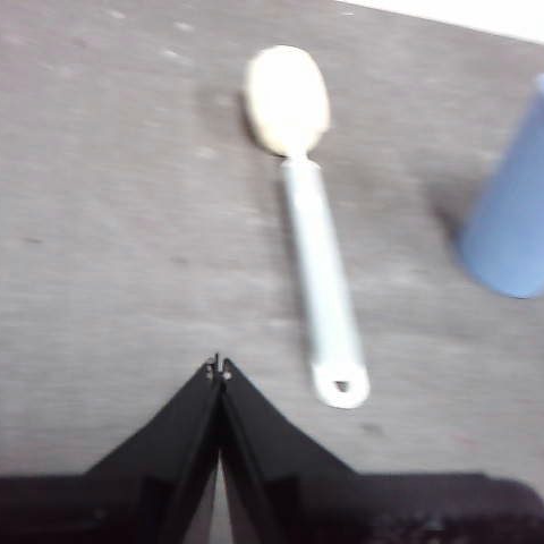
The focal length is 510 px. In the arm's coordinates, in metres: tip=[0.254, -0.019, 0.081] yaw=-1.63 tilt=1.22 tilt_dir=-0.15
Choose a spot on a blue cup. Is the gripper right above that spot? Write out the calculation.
Blue cup: pixel (525, 193)
Going straight down, the gripper lands at: (172, 500)
Offset right in the picture ≈ 0.166 m
Offset up in the picture ≈ 0.146 m
Picture right, in the arm's axes = (cos(yaw), sin(yaw)) = (cos(-1.63), sin(-1.63)) = (-0.059, -0.998)
Picture up, in the arm's axes = (-sin(yaw), cos(yaw)) = (0.998, -0.059)
Move = offset right · picture right + offset up · picture up = 0.166 · (-0.059, -0.998) + 0.146 · (0.998, -0.059) = (0.136, -0.174) m
New position = tip + move = (0.254, -0.019) + (0.136, -0.174) = (0.390, -0.193) m
Length of the move = √(0.136² + (-0.174)²) = 0.221 m
Lined up (within 0.02 m)? 0.221 ≥ 0.02, so no
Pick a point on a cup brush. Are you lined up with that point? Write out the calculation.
Cup brush: pixel (316, 249)
Going straight down, the gripper lands at: (172, 500)
Offset right in the picture ≈ 0.066 m
Offset up in the picture ≈ 0.130 m
Picture right, in the arm's axes = (cos(yaw), sin(yaw)) = (cos(-1.63), sin(-1.63)) = (-0.059, -0.998)
Picture up, in the arm's axes = (-sin(yaw), cos(yaw)) = (0.998, -0.059)
Move = offset right · picture right + offset up · picture up = 0.066 · (-0.059, -0.998) + 0.130 · (0.998, -0.059) = (0.126, -0.074) m
New position = tip + move = (0.254, -0.019) + (0.126, -0.074) = (0.380, -0.093) m
Length of the move = √(0.126² + (-0.074)²) = 0.146 m
Lined up (within 0.02 m)? 0.146 ≥ 0.02, so no
